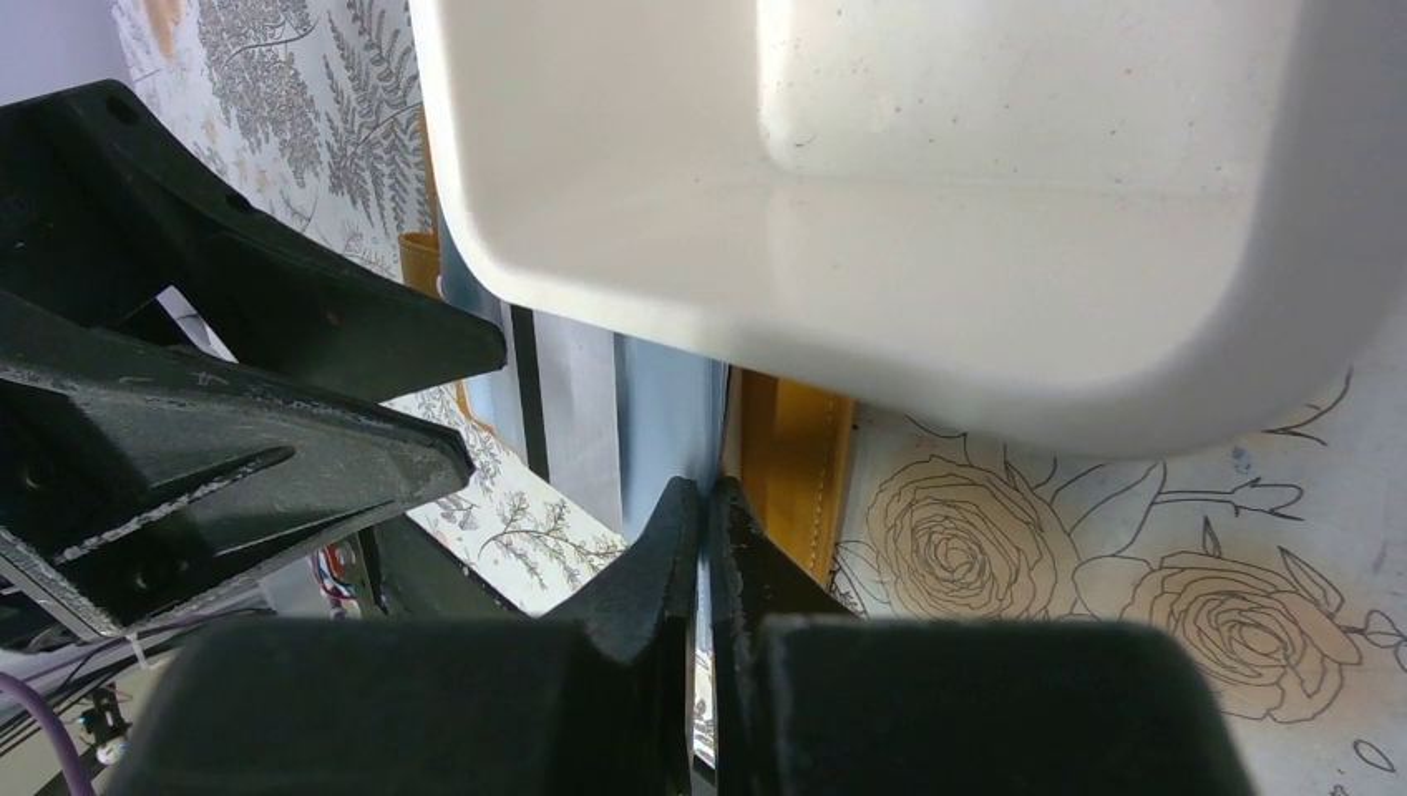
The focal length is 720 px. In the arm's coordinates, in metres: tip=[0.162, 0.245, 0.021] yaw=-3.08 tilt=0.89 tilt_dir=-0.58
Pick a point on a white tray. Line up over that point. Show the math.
White tray: pixel (803, 161)
Spot straight below the gripper: (766, 463)
Offset right in the image ≈ 0.012 m
Offset up in the image ≈ 0.065 m
Image right, in the arm's axes = (cos(yaw), sin(yaw)) = (cos(-3.08), sin(-3.08)) = (-0.998, -0.062)
Image up, in the arm's axes = (-sin(yaw), cos(yaw)) = (0.062, -0.998)
Move = offset right * image right + offset up * image up = 0.012 * (-0.998, -0.062) + 0.065 * (0.062, -0.998) = (-0.008, -0.066) m
New position = tip + move = (0.162, 0.245) + (-0.008, -0.066) = (0.154, 0.179) m
Length of the move = sqrt((-0.008)^2 + (-0.066)^2) = 0.066 m
Lined up before the move (within 0.02 m)? 0.066 >= 0.02, so no
